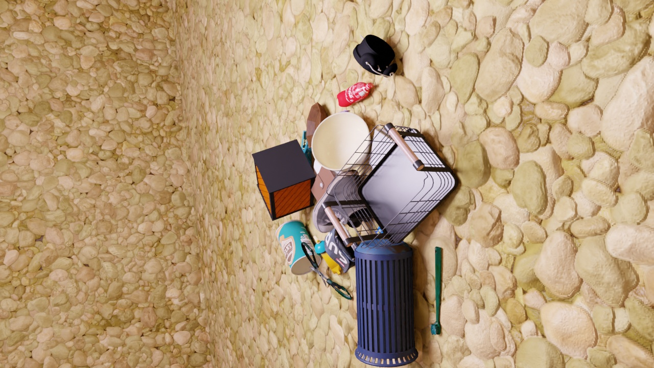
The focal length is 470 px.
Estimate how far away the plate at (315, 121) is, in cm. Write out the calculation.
Edges: (318, 102), (310, 147)
True size ≈ 13.1 cm
Size in the image = sqrt((318 - 310)^2 + (147 - 102)^2) = 46 px
Depth = focal length * true size / size in the image = 470 * 13.1 / 46 = 133.8 cm
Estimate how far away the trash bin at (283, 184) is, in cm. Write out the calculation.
Edges: (274, 146), (298, 211)
True size ≈ 20.6 cm
Size in the image = sqrt((298 - 274)^2 + (211 - 146)^2) = 69 px
Depth = focal length * true size / size in the image = 470 * 20.6 / 69 = 140.3 cm
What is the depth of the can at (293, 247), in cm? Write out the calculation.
Edges: (287, 221), (308, 272)
True size ≈ 17.4 cm
Size in the image = sqrt((308 - 287)^2 + (272 - 221)^2) = 55 px
Depth = focal length * true size / size in the image = 470 * 17.4 / 55 = 148.7 cm
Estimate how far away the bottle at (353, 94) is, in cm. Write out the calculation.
Edges: (338, 103), (373, 84)
True size ≈ 9.9 cm
Size in the image = sqrt((373 - 338)^2 + (103 - 84)^2) = 40 px
Depth = focal length * true size / size in the image = 470 * 9.9 / 40 = 116.3 cm
